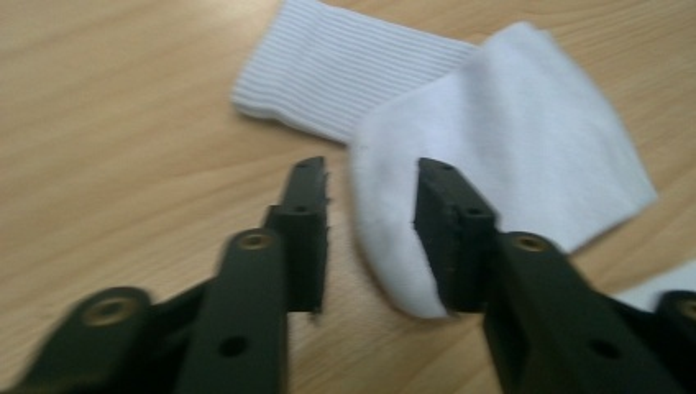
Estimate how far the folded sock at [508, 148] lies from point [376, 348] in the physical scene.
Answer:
9.0 cm
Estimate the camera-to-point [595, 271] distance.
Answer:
13.0 cm
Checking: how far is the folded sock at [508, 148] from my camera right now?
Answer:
13.9 cm
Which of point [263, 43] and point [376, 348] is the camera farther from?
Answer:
Point [263, 43]
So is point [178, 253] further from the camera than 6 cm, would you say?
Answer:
Yes
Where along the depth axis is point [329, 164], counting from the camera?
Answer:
14.5 cm
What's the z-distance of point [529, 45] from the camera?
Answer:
16.3 cm
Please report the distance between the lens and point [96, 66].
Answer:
16.2 cm
